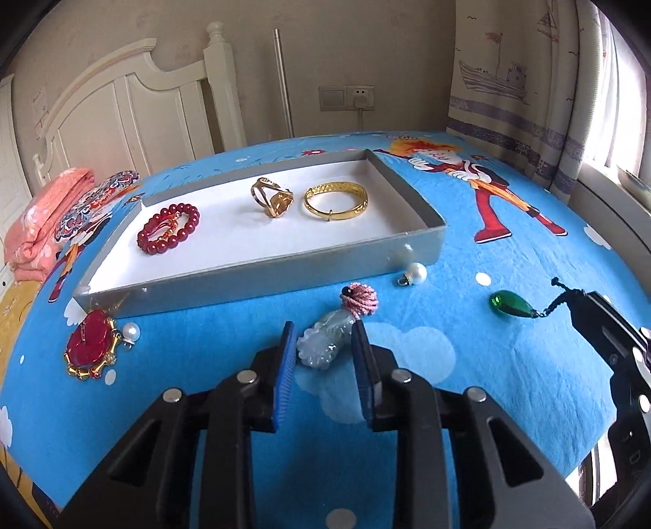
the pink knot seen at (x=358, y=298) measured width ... 2.1 cm
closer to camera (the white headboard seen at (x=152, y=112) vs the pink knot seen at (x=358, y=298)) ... the pink knot
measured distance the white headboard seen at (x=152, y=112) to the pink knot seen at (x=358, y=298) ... 99.8 cm
